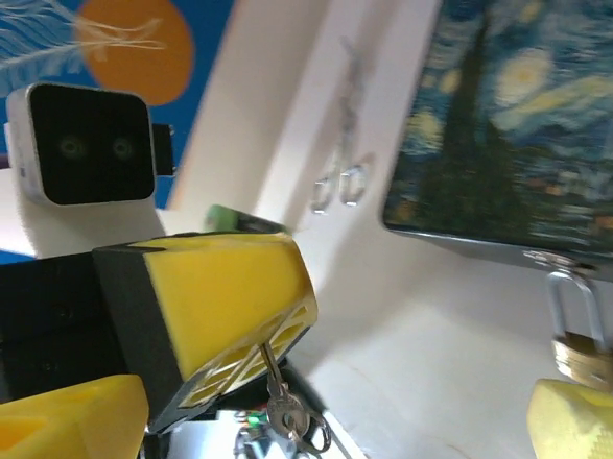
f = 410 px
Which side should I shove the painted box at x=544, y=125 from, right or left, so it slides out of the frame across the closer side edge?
left
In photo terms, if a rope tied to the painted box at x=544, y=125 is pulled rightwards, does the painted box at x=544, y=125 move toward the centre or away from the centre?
away from the centre
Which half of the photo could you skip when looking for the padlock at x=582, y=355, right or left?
left
